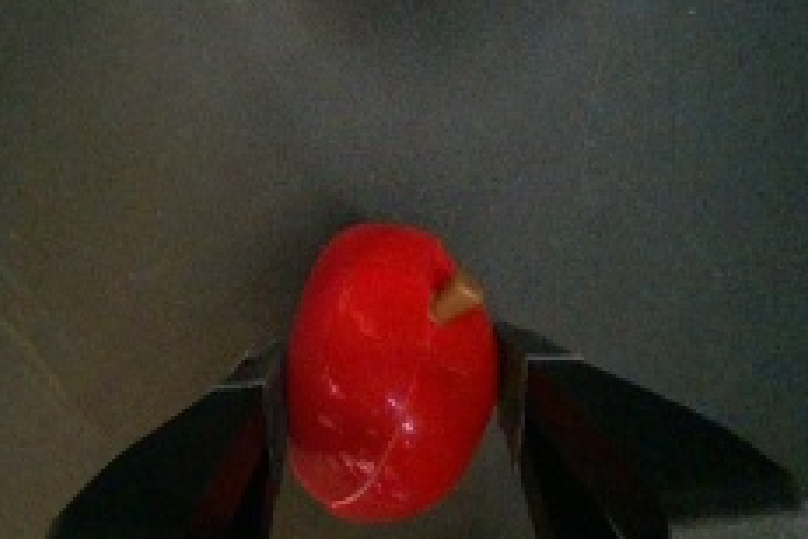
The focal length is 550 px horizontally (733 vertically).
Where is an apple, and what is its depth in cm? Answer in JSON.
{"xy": [393, 372], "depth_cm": 12.0}
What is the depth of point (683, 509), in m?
0.07
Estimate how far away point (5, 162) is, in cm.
16.9
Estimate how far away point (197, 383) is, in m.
0.18
